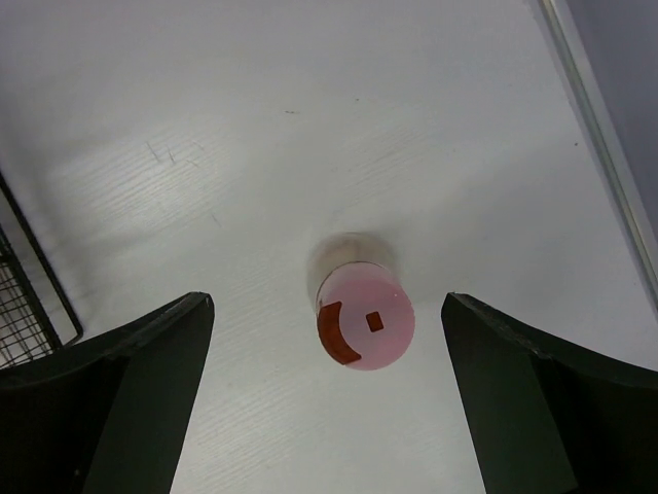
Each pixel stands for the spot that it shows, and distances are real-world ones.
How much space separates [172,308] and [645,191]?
0.351 m

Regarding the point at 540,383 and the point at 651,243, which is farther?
the point at 651,243

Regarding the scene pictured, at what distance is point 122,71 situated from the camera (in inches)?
11.00

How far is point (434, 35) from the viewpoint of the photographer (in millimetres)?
279

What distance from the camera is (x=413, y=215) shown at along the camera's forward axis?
0.295m

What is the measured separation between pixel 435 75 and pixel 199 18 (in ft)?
0.550

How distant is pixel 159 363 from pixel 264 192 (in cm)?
19.8

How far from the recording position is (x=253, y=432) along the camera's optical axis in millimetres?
317

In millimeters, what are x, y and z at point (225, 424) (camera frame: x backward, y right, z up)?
(-315, -78, -140)

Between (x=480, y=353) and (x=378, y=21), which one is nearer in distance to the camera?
(x=480, y=353)

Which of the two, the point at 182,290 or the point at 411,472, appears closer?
the point at 182,290

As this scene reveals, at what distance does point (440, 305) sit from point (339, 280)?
135mm

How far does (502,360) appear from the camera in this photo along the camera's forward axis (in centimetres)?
9.8

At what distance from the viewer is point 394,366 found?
31.1 centimetres

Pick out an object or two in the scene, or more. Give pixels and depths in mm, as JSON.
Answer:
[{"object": "pink cap", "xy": [365, 324], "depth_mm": 193}]

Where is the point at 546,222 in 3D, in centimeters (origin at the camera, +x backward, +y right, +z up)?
(-29.7, 16.3, 1.7)

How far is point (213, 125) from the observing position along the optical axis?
0.935 feet

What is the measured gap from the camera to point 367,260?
29.8 cm
